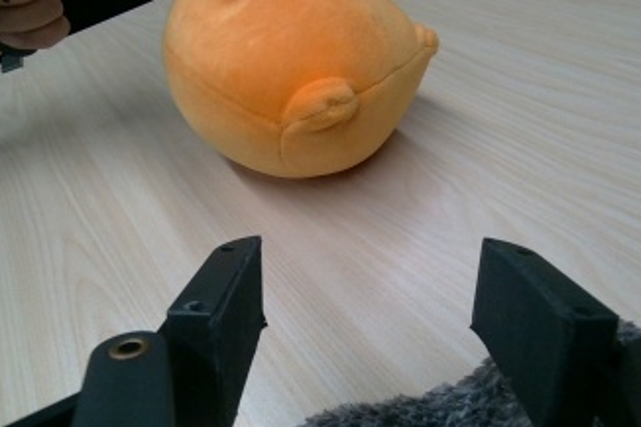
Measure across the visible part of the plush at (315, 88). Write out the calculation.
Physical size ≈ 12.8 cm
Edges: (170, 88), (417, 88)
Apparent size = 417 − 170 = 247 px
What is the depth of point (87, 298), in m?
0.224
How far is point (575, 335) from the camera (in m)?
0.069
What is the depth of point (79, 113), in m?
0.367
